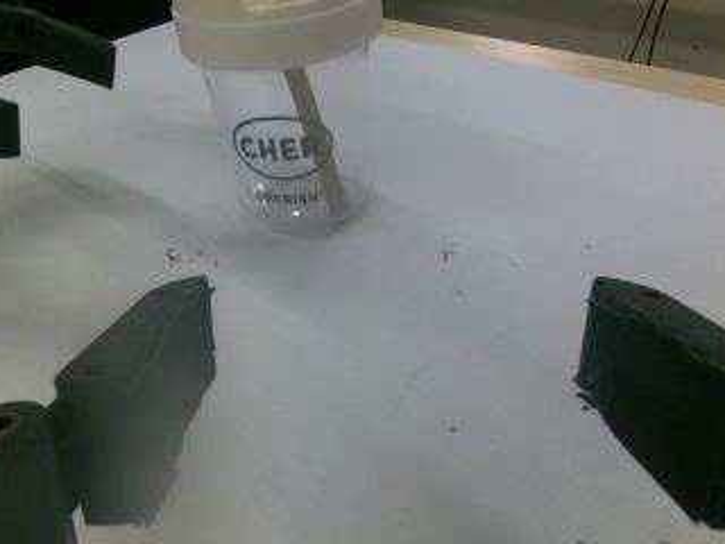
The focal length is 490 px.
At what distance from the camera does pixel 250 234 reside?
0.806 feet

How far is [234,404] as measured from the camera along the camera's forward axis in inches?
6.81

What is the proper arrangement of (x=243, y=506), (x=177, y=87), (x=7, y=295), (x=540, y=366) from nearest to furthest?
(x=243, y=506)
(x=540, y=366)
(x=7, y=295)
(x=177, y=87)

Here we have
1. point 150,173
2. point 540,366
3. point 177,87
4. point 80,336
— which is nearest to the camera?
point 540,366

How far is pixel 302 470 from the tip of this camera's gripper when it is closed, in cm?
7.4

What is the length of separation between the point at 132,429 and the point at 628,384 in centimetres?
7.9

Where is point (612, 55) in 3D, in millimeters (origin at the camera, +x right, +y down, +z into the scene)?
(658, -569, 1299)

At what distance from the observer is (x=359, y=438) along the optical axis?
6.32 inches

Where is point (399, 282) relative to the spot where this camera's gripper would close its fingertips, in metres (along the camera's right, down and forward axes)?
(0.009, -0.002, 0.101)

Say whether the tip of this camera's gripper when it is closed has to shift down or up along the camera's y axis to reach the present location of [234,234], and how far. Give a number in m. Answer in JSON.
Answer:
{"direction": "up", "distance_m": 0.025}

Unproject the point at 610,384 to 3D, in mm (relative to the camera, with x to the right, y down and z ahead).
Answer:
(45, 20, 90)

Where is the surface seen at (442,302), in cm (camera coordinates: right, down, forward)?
(3.3, 1.3, 20.3)

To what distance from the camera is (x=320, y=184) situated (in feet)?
0.712

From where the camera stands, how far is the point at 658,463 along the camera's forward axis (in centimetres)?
7.9

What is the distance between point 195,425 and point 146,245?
0.113 metres

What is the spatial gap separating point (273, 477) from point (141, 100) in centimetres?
33.5

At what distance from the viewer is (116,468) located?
0.066 meters

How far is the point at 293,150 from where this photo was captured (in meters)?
0.203

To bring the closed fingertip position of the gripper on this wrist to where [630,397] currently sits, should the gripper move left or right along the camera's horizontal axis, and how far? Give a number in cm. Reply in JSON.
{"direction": "right", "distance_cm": 3.9}

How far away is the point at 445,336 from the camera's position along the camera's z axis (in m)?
0.190

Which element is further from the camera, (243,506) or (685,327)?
(243,506)

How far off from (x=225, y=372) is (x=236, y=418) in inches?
0.83

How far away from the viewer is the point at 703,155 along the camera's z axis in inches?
10.62

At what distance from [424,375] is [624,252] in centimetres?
11.0

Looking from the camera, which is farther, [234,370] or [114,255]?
[114,255]

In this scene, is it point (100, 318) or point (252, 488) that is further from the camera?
point (100, 318)

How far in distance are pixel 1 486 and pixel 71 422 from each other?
0.047ft
